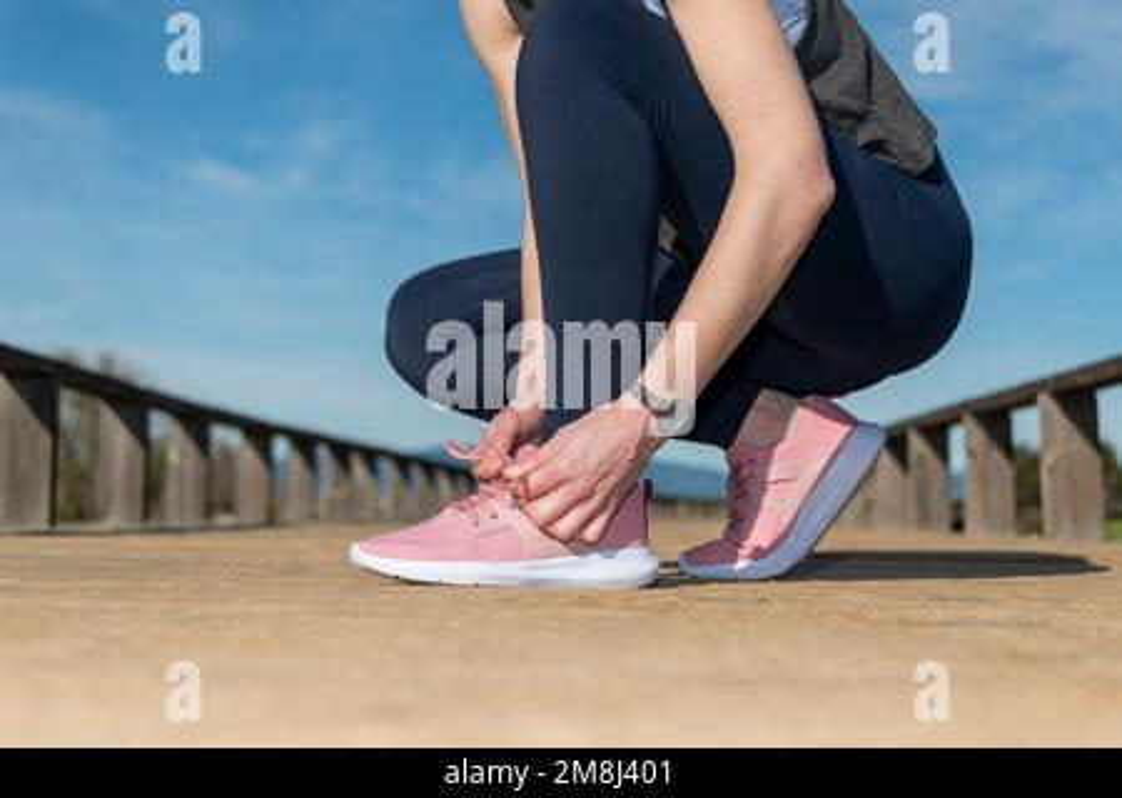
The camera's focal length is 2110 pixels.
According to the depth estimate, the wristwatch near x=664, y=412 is 6 feet from the camera.
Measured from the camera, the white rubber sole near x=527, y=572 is 6 feet away.
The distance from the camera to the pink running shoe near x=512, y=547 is 6 feet.
